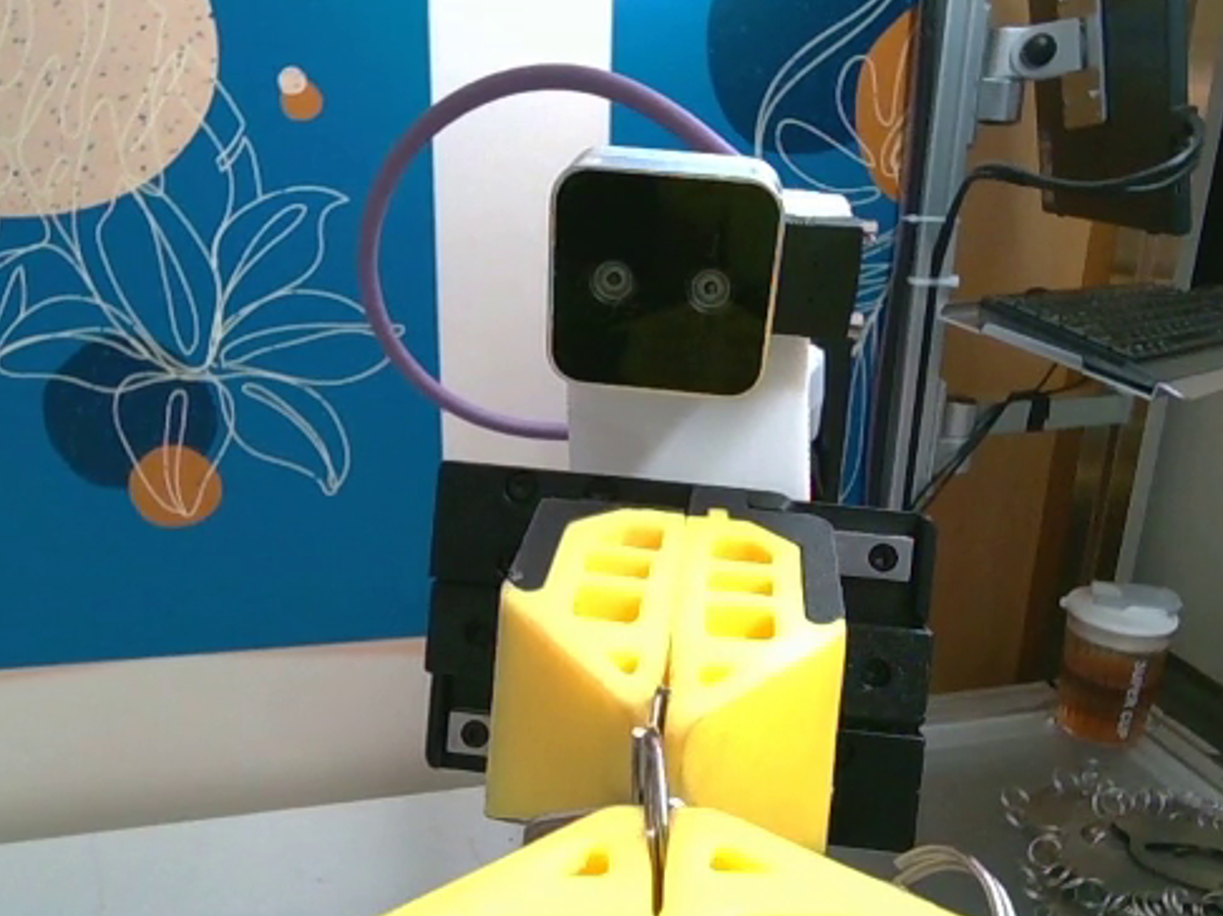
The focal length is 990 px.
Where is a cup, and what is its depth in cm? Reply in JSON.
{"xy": [1123, 622], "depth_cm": 84.9}
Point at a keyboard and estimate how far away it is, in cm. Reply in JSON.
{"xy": [1128, 325], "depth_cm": 74.0}
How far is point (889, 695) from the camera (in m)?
0.199
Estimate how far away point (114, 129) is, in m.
0.626
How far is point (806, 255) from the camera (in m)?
0.191
